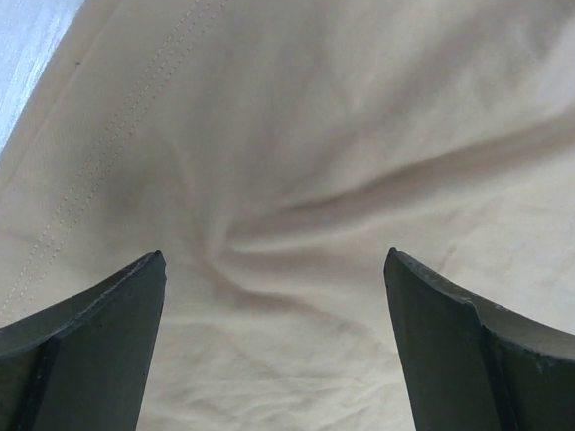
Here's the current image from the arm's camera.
(1) Is the spot at (x=492, y=295) nearer to the point the photo was taken from than the spot at (x=199, y=181)? (yes/no)
Solution: no
(2) Could you estimate how far the spot at (x=81, y=10) is from the camera? Give it in cm.
Solution: Maybe 13.2 cm.
(3) Compute the depth of the spot at (x=215, y=281) in camera coordinates. Give it in cm.
Solution: It's 17.4 cm away.
(4) What's the camera's distance to the spot at (x=337, y=139)? Give it in cm.
Solution: About 16.8 cm from the camera.
(5) For this image, determine the depth of the spot at (x=257, y=62). Give it in cm.
Solution: The spot at (x=257, y=62) sits about 15.0 cm away.
(6) Report the depth value at the spot at (x=374, y=412). Give it in cm.
Solution: 22.0 cm from the camera.
(7) How much distance lies between the spot at (x=337, y=139) and the spot at (x=257, y=62), point to point? Give it in cm.
Solution: Around 4.2 cm, point to point.
(8) How far is the spot at (x=374, y=412) to the spot at (x=492, y=295)? Give it in cm.
Solution: Looks like 8.4 cm.
